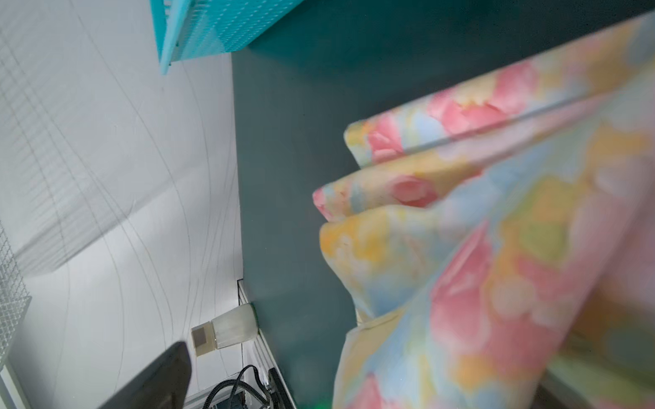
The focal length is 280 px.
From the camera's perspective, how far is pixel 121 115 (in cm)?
44.1

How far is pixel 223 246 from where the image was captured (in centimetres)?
59.9

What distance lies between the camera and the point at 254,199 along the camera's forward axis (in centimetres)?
45.6

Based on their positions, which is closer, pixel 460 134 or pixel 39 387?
pixel 460 134

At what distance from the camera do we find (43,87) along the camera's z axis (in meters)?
0.390

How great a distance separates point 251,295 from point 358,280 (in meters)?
0.445

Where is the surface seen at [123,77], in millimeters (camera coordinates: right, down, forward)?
(-312, -183, 427)

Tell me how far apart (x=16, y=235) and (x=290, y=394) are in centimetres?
47.4

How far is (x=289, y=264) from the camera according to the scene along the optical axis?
14.25 inches

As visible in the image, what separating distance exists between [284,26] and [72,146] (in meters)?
0.382

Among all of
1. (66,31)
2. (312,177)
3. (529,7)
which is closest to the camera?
(529,7)

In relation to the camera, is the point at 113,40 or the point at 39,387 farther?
the point at 39,387

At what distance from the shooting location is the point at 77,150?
1.414 ft

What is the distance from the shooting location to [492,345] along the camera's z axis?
2.63 inches

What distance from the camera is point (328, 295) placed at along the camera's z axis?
0.918 feet

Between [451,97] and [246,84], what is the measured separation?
1.174 ft

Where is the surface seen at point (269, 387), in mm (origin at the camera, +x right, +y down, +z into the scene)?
(-102, 303, 506)
